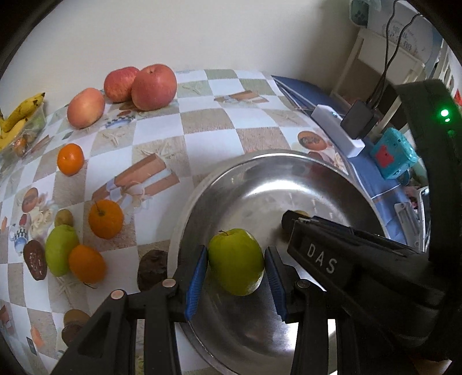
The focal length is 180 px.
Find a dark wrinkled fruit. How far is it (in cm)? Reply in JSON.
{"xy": [153, 264], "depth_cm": 11.4}
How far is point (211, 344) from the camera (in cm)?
9.5
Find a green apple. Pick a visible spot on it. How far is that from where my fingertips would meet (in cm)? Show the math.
Where the fingertips would meet: at (233, 249), depth ≈ 13.1 cm
Green apple: at (236, 261), depth ≈ 10.5 cm
Ahead = object depth − fingertip depth = 10.5 − 13.1 = -2.6 cm
Right of the fingertips ≈ 0.2 cm
Down from the fingertips ≈ 0.1 cm
Distance = √(ahead² + right² + down²) = √((-2.6)² + 0.2² + 0.1²) = 2.6 cm
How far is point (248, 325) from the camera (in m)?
0.13
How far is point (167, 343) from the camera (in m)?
0.04
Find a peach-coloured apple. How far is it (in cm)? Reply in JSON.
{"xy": [154, 84], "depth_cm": 19.5}
